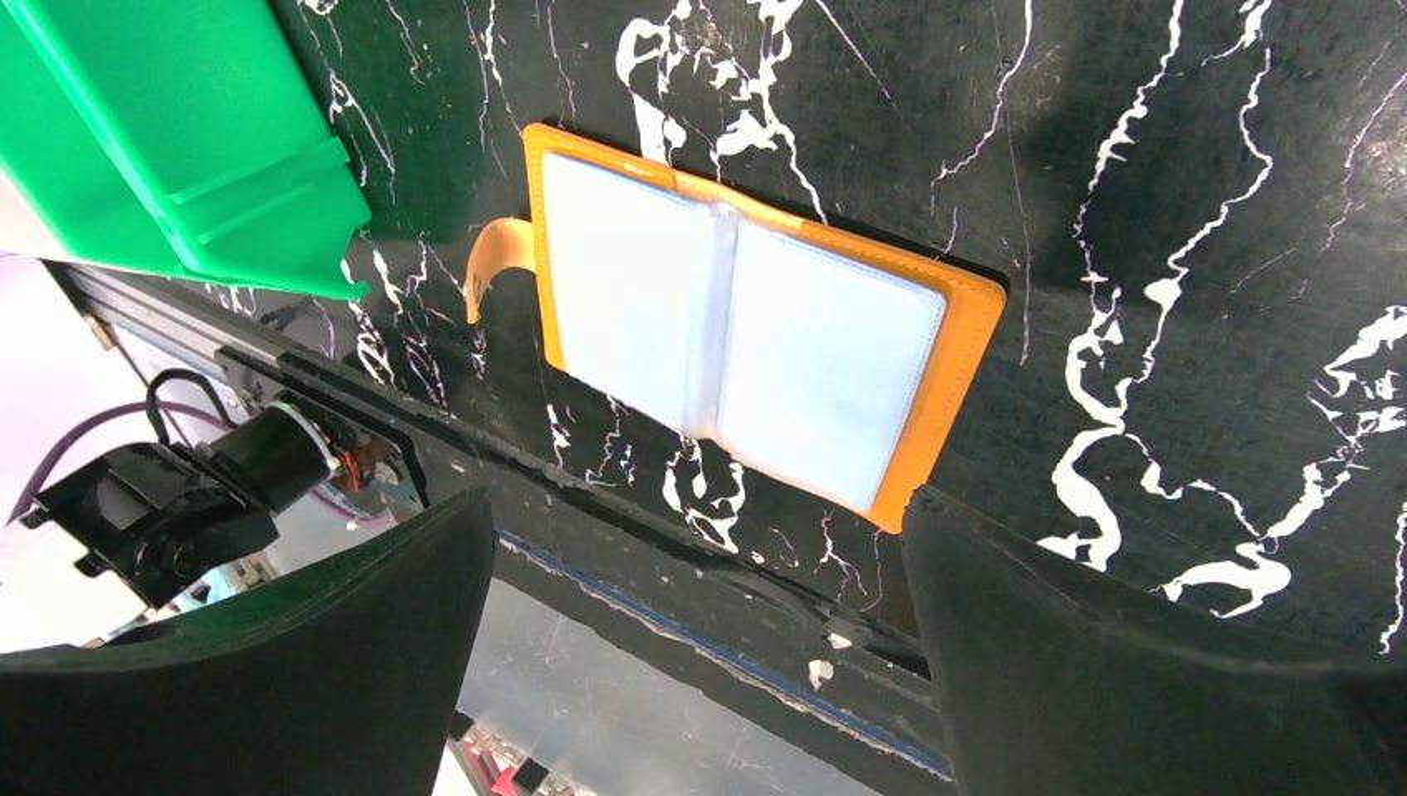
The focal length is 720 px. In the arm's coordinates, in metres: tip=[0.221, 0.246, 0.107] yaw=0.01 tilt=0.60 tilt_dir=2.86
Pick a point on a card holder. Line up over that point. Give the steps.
Card holder: pixel (747, 332)
Where the gripper would land: (855, 311)
Error right in the picture ≈ -0.034 m
Error up in the picture ≈ -0.020 m
Picture right, in the arm's axes = (cos(yaw), sin(yaw)) = (cos(0.01), sin(0.01)) = (1.000, 0.010)
Picture up, in the arm's axes = (-sin(yaw), cos(yaw)) = (-0.010, 1.000)
Move = error right × picture right + error up × picture up = -0.034 × (1.000, 0.010) + (-0.020) × (-0.010, 1.000) = (-0.034, -0.020) m
Goal = tip + move = (0.221, 0.246) + (-0.034, -0.020) = (0.187, 0.226) m
Length of the move = √((-0.034)² + (-0.020)²) = 0.039 m
Lined up already (within 0.02 m)? 0.039 ≥ 0.02, so no
